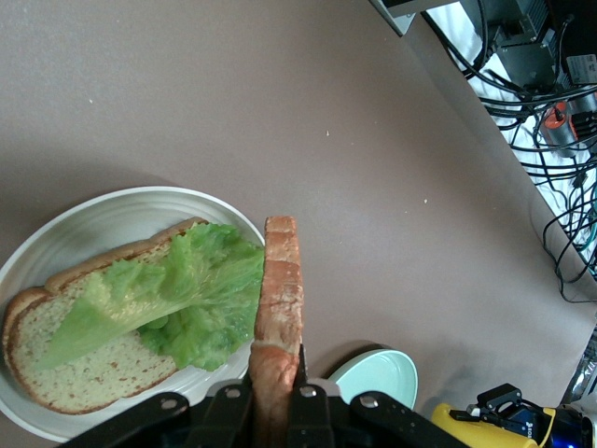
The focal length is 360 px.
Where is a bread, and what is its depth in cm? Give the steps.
Location: (278, 322)
Edges: (254, 329), (301, 334)
Size in pixels = √((301 - 254)² + (334 - 329)²) = 47 px
True size ≈ 1.8 cm
Distance = focal length × true size / size in pixels = 360 × 1.8 / 47 = 13.8 cm
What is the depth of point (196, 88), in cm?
25.9
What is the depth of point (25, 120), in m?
0.210
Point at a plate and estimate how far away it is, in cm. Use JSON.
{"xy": [123, 217], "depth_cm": 24.5}
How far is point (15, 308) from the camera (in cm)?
21.4
